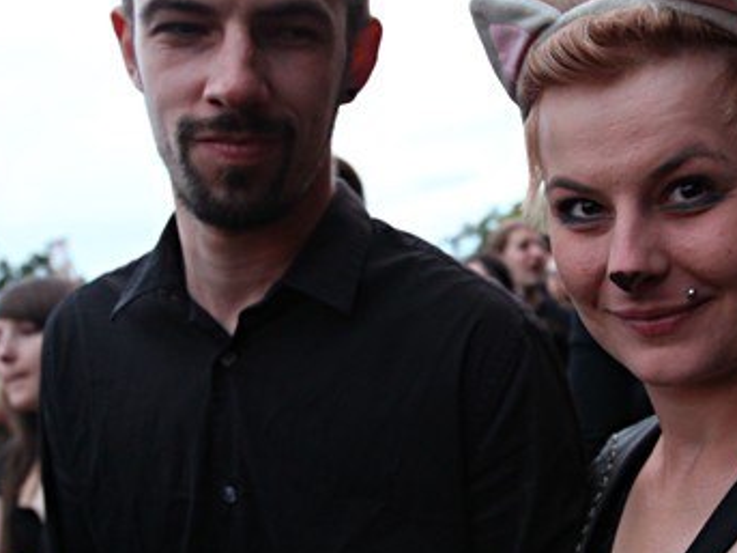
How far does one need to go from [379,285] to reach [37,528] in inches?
85.0

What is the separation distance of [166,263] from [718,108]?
0.99 metres

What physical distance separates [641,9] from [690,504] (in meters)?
0.56

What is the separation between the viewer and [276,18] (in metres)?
1.55

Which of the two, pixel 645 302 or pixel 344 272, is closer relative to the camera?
pixel 645 302

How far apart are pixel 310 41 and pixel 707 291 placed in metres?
0.75

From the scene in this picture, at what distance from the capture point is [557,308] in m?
5.38

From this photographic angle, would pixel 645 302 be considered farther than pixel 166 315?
No

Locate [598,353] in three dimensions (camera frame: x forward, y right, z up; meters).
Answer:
(2.33, 0.52, -0.17)

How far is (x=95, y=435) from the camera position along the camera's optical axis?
1751 millimetres

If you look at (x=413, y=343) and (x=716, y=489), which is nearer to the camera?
(x=716, y=489)

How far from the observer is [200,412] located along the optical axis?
1628 mm

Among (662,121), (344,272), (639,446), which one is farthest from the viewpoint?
(344,272)

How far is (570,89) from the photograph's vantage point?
118 cm

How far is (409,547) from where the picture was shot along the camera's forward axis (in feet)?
4.81

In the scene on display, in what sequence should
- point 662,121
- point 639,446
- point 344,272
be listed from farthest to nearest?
point 344,272 > point 639,446 > point 662,121

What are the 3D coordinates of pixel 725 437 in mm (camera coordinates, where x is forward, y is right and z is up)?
(1153, 411, -185)

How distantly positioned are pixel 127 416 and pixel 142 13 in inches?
23.5

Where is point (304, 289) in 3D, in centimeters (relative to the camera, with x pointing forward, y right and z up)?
(160, -9, -2)

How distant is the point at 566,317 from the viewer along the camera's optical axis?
5182mm

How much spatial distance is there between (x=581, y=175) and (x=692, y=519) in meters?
0.42

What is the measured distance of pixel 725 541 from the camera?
3.48 feet

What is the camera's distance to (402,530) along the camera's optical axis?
1473mm
